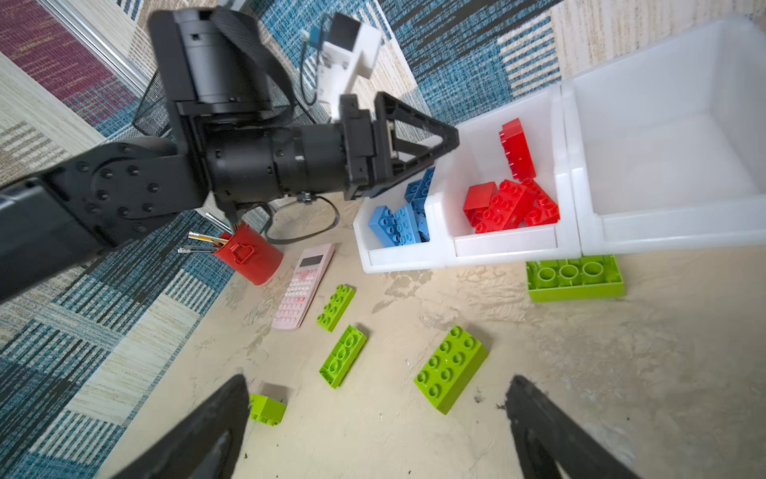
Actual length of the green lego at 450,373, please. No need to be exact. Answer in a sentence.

Along its longest axis, the green lego at 450,373 measures 6 cm.

